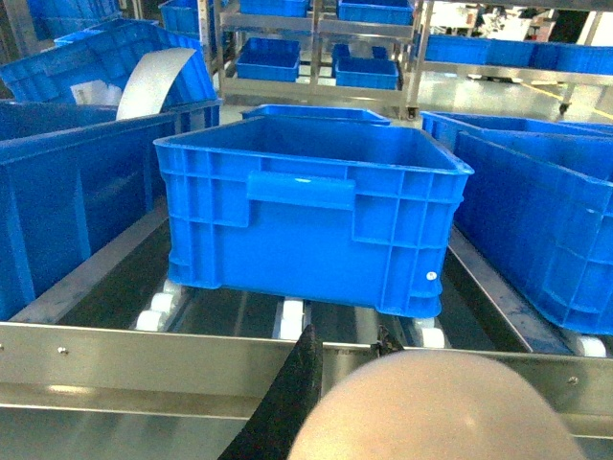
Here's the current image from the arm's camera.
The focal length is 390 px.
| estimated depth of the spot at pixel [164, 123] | 0.677 meters |
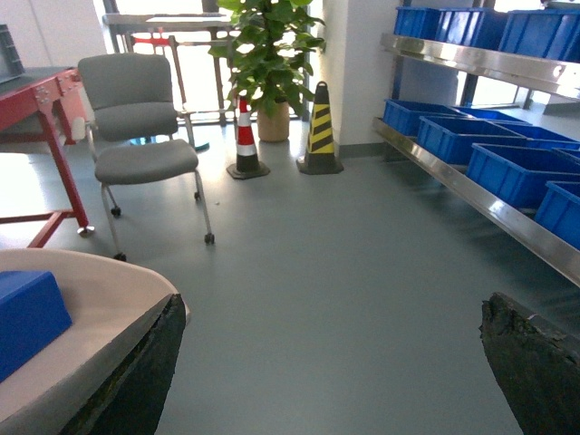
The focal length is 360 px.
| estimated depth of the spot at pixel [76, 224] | 2.088 meters |
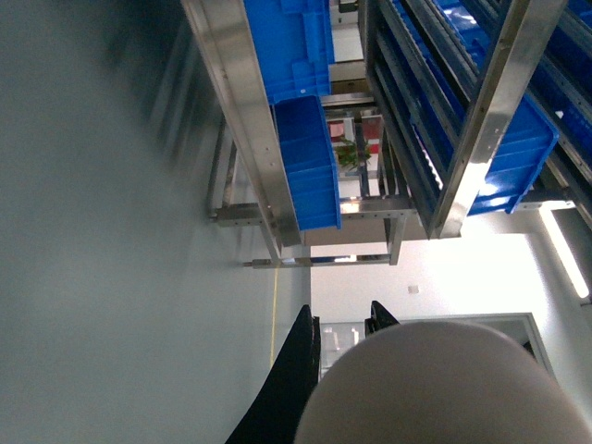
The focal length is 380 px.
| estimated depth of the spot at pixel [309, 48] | 0.765 meters |
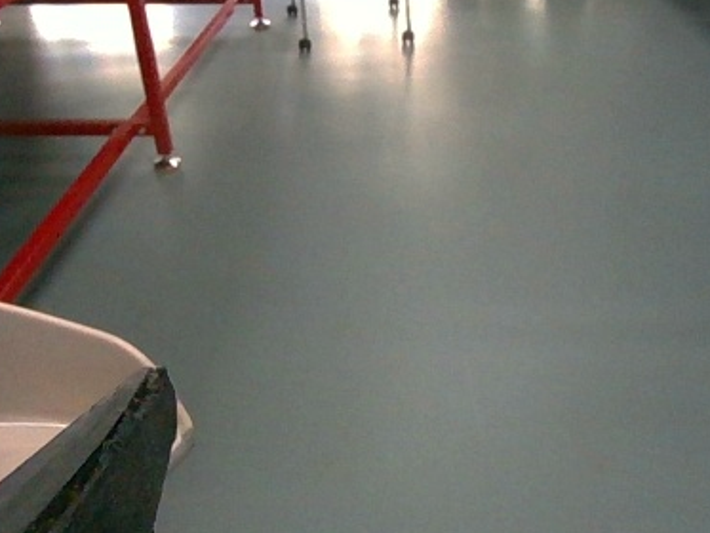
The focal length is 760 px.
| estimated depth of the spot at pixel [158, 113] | 2.268 meters |
